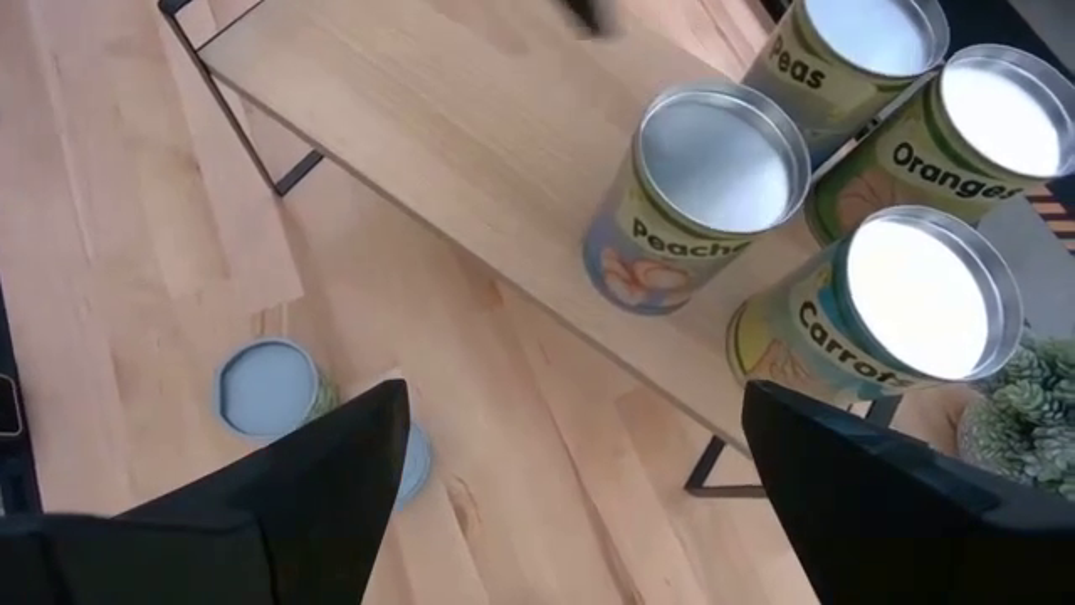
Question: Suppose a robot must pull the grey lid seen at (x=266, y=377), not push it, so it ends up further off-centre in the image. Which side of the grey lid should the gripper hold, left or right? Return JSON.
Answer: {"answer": "left"}

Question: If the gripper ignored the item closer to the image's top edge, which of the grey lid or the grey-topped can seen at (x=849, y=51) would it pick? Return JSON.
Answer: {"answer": "the grey lid"}

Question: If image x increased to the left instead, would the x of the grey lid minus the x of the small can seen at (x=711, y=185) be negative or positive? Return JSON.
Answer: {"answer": "positive"}

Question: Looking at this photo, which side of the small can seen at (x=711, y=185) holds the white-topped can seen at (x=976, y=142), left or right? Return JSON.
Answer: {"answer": "right"}

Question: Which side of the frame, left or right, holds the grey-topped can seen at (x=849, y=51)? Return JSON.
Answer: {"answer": "right"}

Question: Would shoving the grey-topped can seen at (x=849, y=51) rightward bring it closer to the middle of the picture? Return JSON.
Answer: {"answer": "no"}

